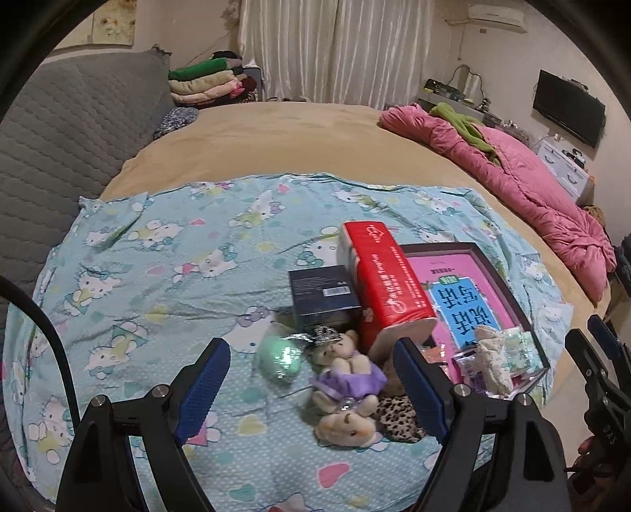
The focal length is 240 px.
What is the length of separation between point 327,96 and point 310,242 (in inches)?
103.85

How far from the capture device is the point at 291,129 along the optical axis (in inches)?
33.78

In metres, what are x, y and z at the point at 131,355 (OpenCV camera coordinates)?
(-0.246, 0.108, 0.247)

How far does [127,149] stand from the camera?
2.208 ft

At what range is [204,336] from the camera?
286 mm

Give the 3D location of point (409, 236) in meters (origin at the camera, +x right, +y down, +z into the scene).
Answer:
(0.195, -0.079, 0.460)

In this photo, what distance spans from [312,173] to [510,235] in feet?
1.878

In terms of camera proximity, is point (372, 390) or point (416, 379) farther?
point (372, 390)

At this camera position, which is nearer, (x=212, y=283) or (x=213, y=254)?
(x=212, y=283)

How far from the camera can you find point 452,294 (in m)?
0.355

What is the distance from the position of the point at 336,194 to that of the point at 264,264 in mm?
261

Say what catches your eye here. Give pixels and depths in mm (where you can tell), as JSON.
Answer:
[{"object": "purple dress", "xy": [347, 373], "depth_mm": 217}, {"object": "green ball", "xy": [281, 356], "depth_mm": 246}, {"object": "dark box", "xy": [323, 299], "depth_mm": 270}, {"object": "grey padded headboard", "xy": [71, 117]}, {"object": "red tissue box", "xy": [384, 291], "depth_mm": 250}, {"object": "leopard-print scrunchie", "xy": [398, 419], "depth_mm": 218}]

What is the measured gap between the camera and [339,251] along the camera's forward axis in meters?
0.349

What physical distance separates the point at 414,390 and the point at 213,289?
0.314 m

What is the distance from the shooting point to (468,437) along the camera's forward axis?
48 millimetres

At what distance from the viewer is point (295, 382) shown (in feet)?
0.853

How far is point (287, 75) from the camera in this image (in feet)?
6.276

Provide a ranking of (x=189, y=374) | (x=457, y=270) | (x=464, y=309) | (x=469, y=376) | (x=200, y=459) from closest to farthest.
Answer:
(x=189, y=374) < (x=200, y=459) < (x=469, y=376) < (x=464, y=309) < (x=457, y=270)
